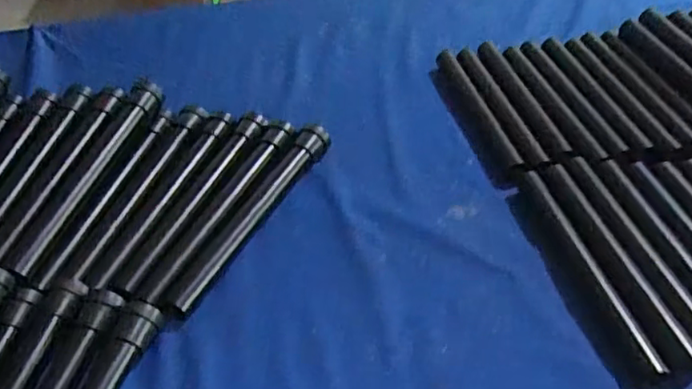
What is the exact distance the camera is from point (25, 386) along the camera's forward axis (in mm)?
458

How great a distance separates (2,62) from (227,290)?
48.2 centimetres

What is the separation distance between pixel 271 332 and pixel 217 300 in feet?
0.18

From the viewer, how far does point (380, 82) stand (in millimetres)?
750

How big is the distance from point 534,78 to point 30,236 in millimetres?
551

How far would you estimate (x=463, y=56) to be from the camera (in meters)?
0.74

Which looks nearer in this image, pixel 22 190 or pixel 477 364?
pixel 477 364

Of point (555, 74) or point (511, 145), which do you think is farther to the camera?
point (555, 74)

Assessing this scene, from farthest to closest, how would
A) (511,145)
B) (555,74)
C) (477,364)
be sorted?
(555,74) → (511,145) → (477,364)

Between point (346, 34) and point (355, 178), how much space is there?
11.33 inches

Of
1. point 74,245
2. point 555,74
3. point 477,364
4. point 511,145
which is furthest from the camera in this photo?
point 555,74

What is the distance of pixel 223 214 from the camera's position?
0.58 meters

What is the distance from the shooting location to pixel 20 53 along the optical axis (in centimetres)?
80.7

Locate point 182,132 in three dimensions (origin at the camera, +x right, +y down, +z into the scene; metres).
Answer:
(-0.177, -0.067, 0.659)

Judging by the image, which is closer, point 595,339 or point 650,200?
point 595,339

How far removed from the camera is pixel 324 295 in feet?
1.75

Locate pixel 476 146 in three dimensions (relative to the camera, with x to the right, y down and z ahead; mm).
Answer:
(138, -51, 643)

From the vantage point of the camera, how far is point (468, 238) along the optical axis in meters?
0.56

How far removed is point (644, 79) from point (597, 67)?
0.174 ft

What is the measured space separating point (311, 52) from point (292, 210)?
29.1 centimetres

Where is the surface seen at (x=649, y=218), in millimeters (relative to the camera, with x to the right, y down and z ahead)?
(272, 21, 547)

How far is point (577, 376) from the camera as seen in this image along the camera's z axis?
18.17 inches

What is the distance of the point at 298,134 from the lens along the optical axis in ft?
2.11
